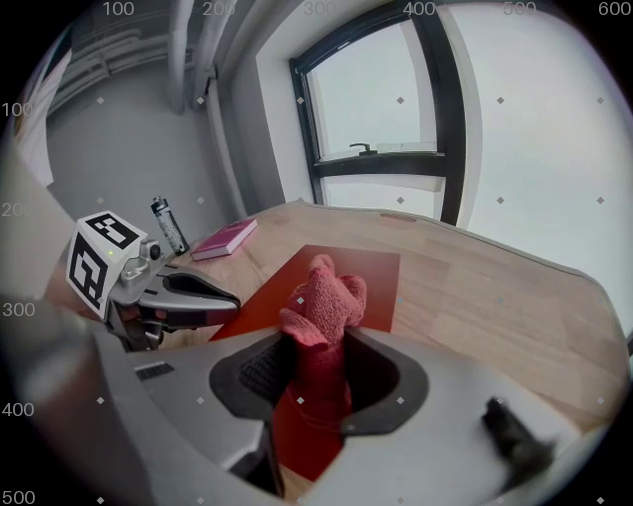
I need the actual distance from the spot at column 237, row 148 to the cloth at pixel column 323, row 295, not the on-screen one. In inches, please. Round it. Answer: 70 inches
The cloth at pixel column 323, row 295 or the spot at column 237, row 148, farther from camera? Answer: The spot at column 237, row 148
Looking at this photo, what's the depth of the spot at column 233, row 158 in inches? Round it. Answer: 48 inches
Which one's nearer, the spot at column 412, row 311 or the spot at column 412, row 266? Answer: The spot at column 412, row 311
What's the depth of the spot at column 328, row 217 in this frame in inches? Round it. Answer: 20 inches
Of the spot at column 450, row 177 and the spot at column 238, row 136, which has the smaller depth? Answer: The spot at column 450, row 177
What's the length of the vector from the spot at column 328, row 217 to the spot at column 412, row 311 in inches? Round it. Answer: 16 inches
